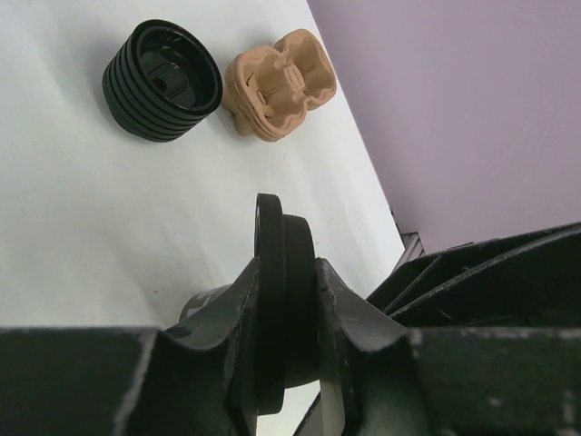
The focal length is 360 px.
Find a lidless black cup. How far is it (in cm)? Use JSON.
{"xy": [163, 78], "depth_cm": 31.5}
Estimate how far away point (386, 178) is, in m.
0.821
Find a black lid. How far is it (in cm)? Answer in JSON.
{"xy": [277, 227], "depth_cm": 13.0}
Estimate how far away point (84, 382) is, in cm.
3.1
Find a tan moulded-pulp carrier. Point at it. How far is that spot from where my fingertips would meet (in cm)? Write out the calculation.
Where the fingertips would meet: pixel (289, 262), depth ≈ 14.9 cm
Tan moulded-pulp carrier: pixel (280, 84), depth ≈ 46.2 cm
Ahead = object depth - fingertip depth = 46.2 - 14.9 = 31.3 cm
Right of the fingertips ≈ -1.6 cm
Down from the fingertips ≈ -19.6 cm
Total distance = √(ahead² + right² + down²) = √(31.3² + (-1.6)² + (-19.6)²) = 37.0 cm
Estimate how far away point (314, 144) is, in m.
0.587
